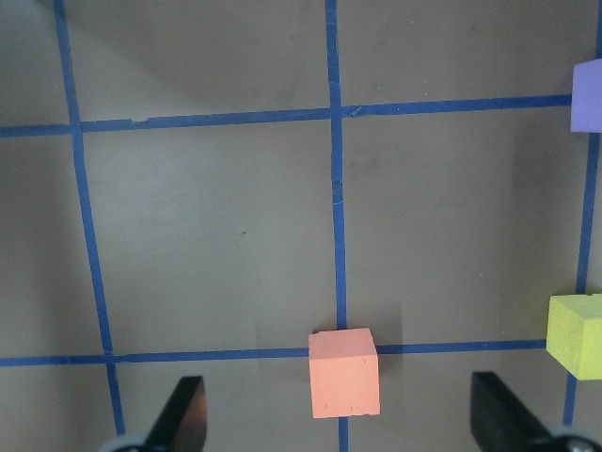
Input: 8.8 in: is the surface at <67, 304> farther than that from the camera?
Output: yes
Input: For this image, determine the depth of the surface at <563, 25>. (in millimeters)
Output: I'd say 382 mm.
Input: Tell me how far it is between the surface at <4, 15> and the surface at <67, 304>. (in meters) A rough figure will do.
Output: I get 0.28 m.
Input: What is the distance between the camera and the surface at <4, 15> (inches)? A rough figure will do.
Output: I'd say 16 in.
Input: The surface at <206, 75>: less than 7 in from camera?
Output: no
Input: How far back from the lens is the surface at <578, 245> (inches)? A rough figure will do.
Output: 17 in from the camera.
